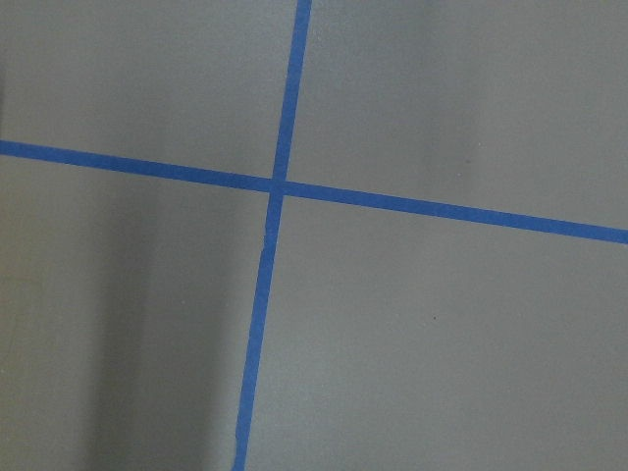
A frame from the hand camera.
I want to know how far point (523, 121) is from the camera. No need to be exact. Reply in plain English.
Relative to the camera, point (523, 121) sits at a depth of 0.33 m.
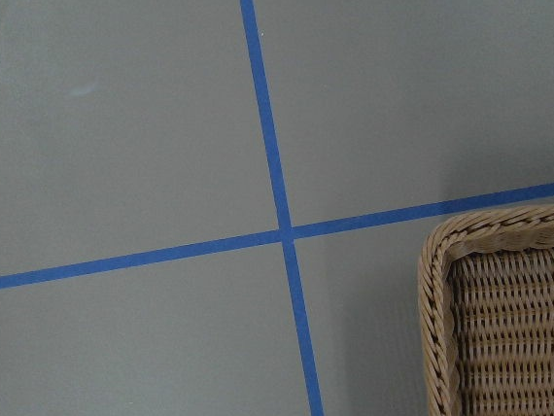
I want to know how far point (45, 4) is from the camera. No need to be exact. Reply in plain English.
Relative to the camera, point (45, 4) sits at a depth of 0.37 m.
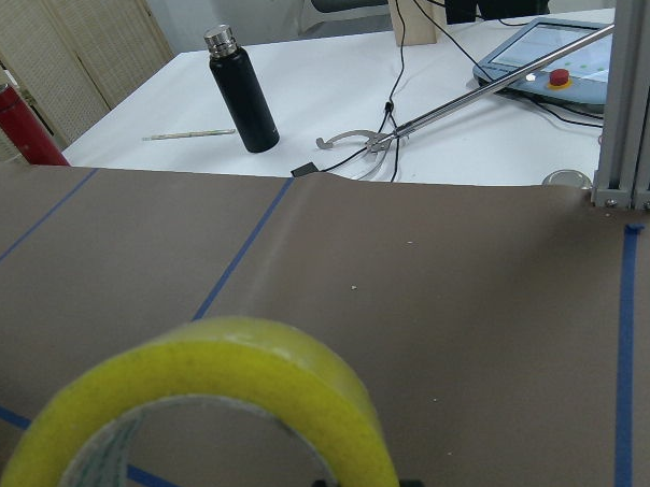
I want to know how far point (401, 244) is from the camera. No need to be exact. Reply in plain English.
Relative to the camera, point (401, 244) sits at a depth of 0.53 m.
